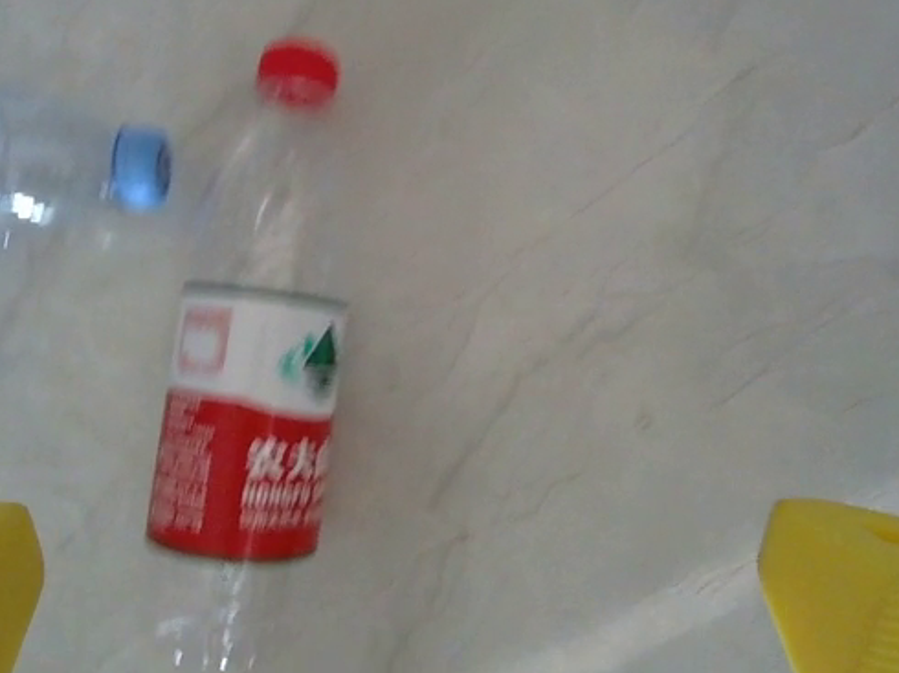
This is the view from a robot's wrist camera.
(1) What is the distance that the fingertips are from the white label at (259, 347)? No need to be exact. Don't use digits.
Solution: sixteen centimetres
(2) Measure how far the red cap is from the gripper's fingertips. No need to be exact. Don't use digits.
Solution: twenty-two centimetres
(3) How much left-right adjustment before the fingers are lined up with the red-and-white label at (239, 488)? No need to be exact. Don't use digits.
Solution: left five centimetres
(4) Along the approach vector, what's the offset from the TCP to the red-and-white label at (239, 488)? No need to be exact. Don't use digits.
Solution: eleven centimetres
